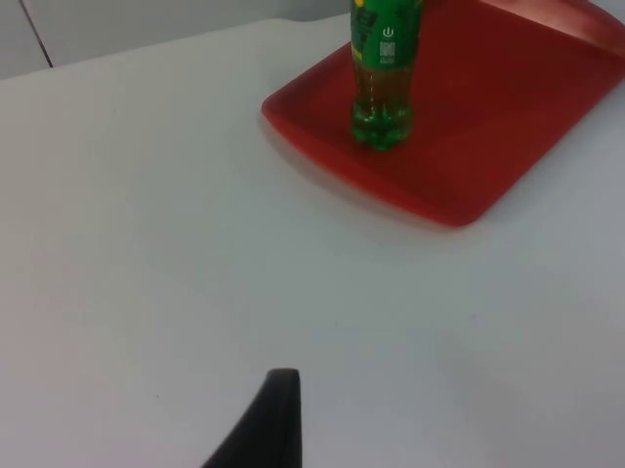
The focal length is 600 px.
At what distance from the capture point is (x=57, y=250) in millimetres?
523

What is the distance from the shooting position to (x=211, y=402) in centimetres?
42.6

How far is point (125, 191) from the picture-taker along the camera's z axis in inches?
22.25

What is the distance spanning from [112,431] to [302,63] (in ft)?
1.459

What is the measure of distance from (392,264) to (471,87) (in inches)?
9.85

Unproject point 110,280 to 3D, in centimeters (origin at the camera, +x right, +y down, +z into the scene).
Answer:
(-17.0, 2.9, 49.9)

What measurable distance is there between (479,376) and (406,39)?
26.8cm

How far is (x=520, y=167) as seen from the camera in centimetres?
54.7

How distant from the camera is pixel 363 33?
482mm

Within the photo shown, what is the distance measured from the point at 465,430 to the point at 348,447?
0.260 feet

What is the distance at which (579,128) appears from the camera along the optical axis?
58.7 centimetres

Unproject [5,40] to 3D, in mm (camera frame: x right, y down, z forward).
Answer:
(-337, -222, 655)

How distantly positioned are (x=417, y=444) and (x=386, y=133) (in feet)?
0.951

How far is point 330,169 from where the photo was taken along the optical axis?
539 millimetres

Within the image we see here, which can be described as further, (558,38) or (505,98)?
(558,38)

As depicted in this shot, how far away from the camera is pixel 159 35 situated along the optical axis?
2.335 feet

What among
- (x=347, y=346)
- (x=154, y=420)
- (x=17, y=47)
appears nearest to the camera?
(x=154, y=420)

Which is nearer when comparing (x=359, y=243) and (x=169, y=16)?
(x=359, y=243)

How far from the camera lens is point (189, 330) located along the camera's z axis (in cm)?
46.4

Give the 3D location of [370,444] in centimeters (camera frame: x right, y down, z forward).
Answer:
(3.6, 13.3, 40.1)

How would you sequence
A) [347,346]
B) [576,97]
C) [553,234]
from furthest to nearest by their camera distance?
[576,97]
[553,234]
[347,346]

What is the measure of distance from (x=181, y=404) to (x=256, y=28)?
486 millimetres

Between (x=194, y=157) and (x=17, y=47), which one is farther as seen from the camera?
(x=17, y=47)
